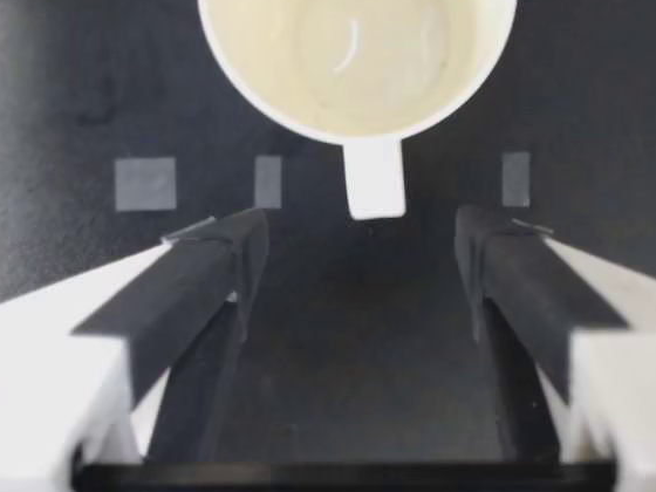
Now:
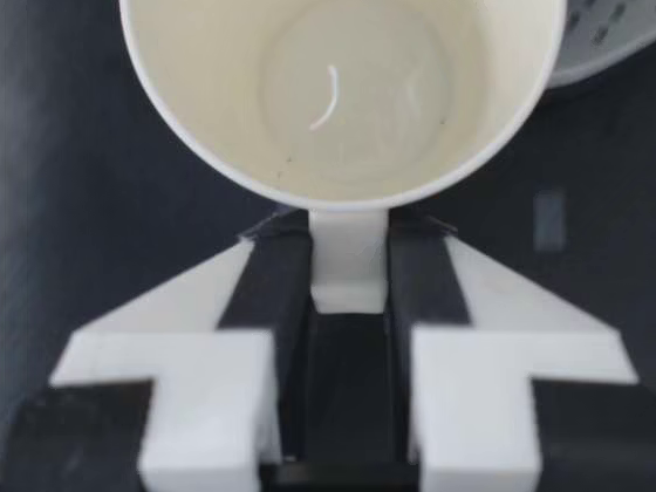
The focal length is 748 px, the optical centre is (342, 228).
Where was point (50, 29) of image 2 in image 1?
out of view
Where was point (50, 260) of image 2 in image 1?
[31, 21]
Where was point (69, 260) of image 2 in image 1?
[49, 20]
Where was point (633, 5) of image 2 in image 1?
out of view
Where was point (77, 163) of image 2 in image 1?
out of view
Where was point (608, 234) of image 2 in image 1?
out of view
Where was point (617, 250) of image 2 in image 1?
out of view
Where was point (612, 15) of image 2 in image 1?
out of view
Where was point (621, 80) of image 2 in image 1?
out of view
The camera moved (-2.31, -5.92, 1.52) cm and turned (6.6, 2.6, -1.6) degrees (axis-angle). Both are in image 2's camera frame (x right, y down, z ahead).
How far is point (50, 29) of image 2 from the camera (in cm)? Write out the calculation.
In image 1: out of view, so can't triangulate
Estimated depth ≈ 26.6 cm
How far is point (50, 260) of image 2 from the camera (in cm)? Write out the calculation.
In image 1: (31, 21)
Lens distortion: small
Corrected for the turn = (31, 21) rotated by (-6.6, -2.6, 1.6) degrees = (4, 99)
Parallax in y = 99 − 260 = -161 px
Pixels from centre = 99 − 228 = -129 px
Depth = (focal length × move down − pixels from centre × move ahead) ÷ parallax = (748 × (-5.92) − (-129) × 1.52) ÷ (-161) = (-4428.16 − (-196.08)) ÷ (-161) = -4232.08 ÷ (-161) = 26.3 cm
